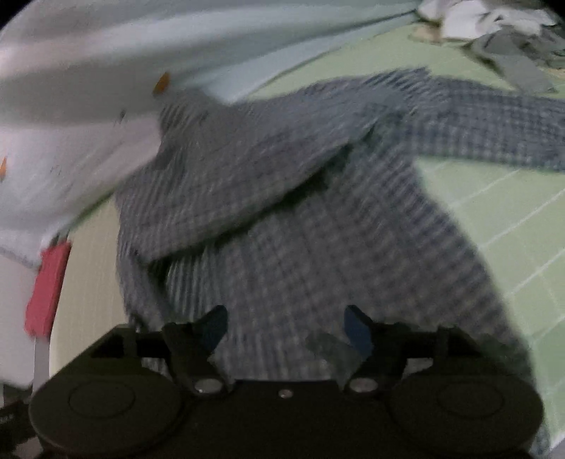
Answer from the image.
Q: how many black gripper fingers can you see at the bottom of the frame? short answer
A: two
Q: From where this photo was taken, how far away is the checked shirt at column 283, row 219? No need to be exact.
A: around 246 mm
Q: Does the camera see pixel column 150, row 221 from a shorter distance than pixel column 422, row 226? True or false?
A: false
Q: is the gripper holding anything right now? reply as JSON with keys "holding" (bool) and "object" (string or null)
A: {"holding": false, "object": null}
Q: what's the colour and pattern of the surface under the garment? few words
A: pale green with thin white lines
Q: How far away does pixel column 108, row 66 sit from the point where this was shot? No need to be exact.
A: around 317 mm
